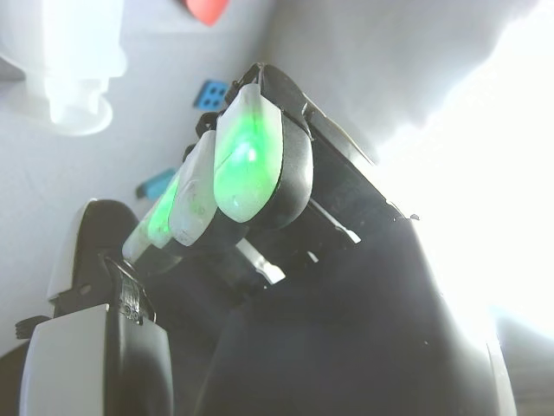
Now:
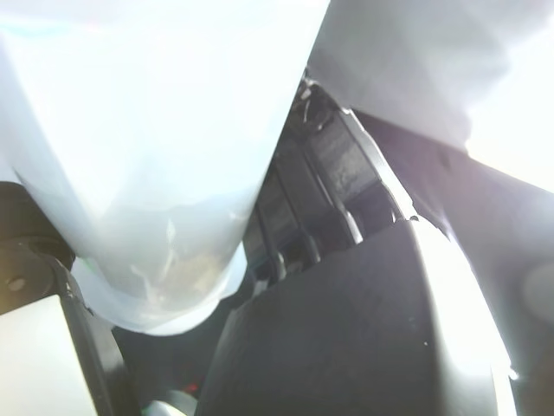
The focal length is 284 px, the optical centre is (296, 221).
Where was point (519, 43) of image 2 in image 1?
[381, 143]
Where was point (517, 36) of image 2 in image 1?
[379, 139]
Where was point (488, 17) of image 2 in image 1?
[362, 125]
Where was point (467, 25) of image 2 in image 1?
[349, 129]
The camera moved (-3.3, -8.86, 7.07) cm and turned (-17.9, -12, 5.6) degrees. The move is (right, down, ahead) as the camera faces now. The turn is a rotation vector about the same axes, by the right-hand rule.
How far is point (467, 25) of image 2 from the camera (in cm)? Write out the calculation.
In image 1: (349, 129)
Lens distortion: small
With the camera's turn undone = (349, 129) rotated by (17.9, 12, -5.6) degrees = (414, -6)
Shift in x = 414 - 467 = -53 px
Pixels from centre = 414 - 296 = 118 px
Depth = (focal length · move right - pixels from centre · move ahead) / shift = (284 · (-3.3) - 118 · 7.07) / (-53) = (-937.2 - 834.26) / (-53) = -1771.46 / (-53) = 33.4 cm
